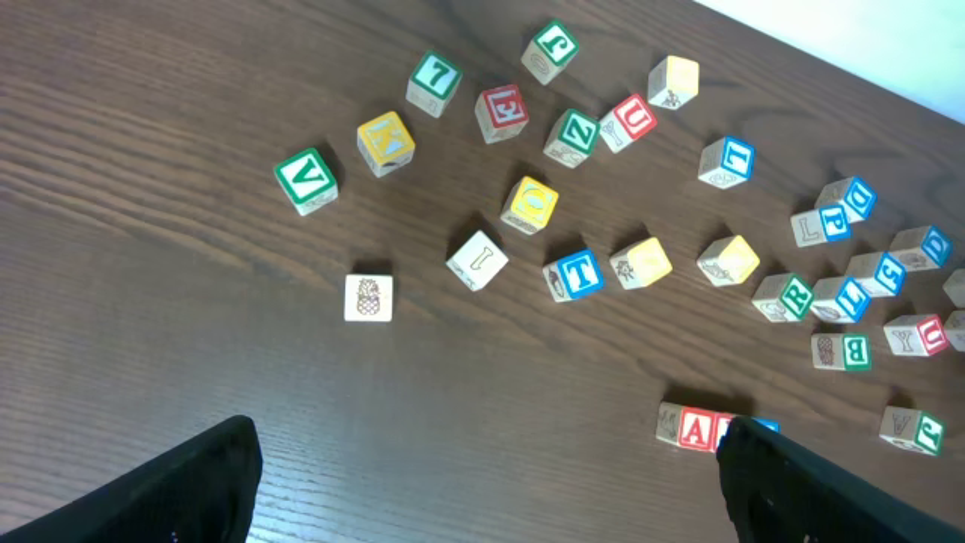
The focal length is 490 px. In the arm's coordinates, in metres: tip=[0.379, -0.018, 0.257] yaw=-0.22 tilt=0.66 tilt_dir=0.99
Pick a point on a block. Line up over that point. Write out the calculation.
Block: pixel (386, 145)
Where the gripper would land: (383, 374)
Offset right in the image ≈ -0.006 m
Offset up in the image ≈ 0.156 m
Image right, in the arm's axes = (cos(yaw), sin(yaw)) = (cos(-0.22), sin(-0.22)) = (0.976, -0.218)
Image up, in the arm's axes = (-sin(yaw), cos(yaw)) = (0.218, 0.976)
Move = offset right * image right + offset up * image up = -0.006 * (0.976, -0.218) + 0.156 * (0.218, 0.976) = (0.028, 0.154) m
Goal = tip + move = (0.379, -0.018) + (0.028, 0.154) = (0.407, 0.136) m
Length of the move = sqrt(0.028^2 + 0.154^2) = 0.157 m
Lined up before moving (within 0.02 m)? 0.157 >= 0.02, so no
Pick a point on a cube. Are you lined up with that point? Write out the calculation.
Cube: pixel (477, 261)
Where the gripper would land: (383, 374)
Offset right in the image ≈ 0.059 m
Offset up in the image ≈ 0.079 m
Image right, in the arm's axes = (cos(yaw), sin(yaw)) = (cos(-0.22), sin(-0.22)) = (0.976, -0.218)
Image up, in the arm's axes = (-sin(yaw), cos(yaw)) = (0.218, 0.976)
Move = offset right * image right + offset up * image up = 0.059 * (0.976, -0.218) + 0.079 * (0.218, 0.976) = (0.075, 0.064) m
Goal = tip + move = (0.379, -0.018) + (0.075, 0.064) = (0.454, 0.046) m
Length of the move = sqrt(0.075^2 + 0.064^2) = 0.099 m
Lined up (within 0.02 m)? 0.099 >= 0.02, so no
